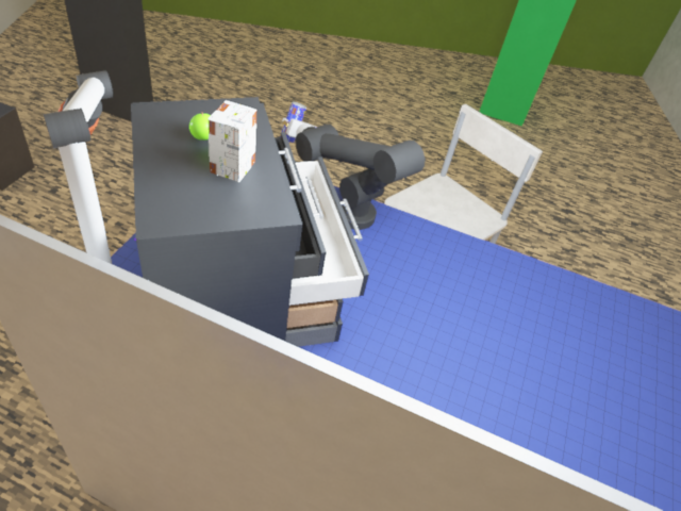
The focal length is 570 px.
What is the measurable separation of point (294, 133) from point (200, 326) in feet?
3.46

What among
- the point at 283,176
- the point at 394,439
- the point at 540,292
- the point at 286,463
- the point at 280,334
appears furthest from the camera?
the point at 540,292

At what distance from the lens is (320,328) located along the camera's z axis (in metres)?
1.43

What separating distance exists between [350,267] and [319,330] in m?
0.18

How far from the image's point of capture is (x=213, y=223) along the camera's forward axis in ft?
3.58

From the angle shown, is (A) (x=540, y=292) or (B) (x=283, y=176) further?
(A) (x=540, y=292)

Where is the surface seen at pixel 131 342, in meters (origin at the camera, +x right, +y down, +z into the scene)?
(-0.403, 0.167, 1.064)

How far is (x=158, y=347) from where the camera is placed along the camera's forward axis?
103.3 cm

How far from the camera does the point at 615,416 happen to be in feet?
4.82

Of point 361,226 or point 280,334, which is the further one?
point 361,226

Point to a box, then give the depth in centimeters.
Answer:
(232, 141), 111.6 centimeters

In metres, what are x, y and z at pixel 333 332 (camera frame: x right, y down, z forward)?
(-0.019, 0.198, 1.459)

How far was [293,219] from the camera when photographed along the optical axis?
1128mm

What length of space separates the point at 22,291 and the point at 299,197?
0.64m

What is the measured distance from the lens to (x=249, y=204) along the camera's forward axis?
1.14 meters

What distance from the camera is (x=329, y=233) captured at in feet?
4.93

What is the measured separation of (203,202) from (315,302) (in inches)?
17.71

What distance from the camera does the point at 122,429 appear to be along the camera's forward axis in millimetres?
1407
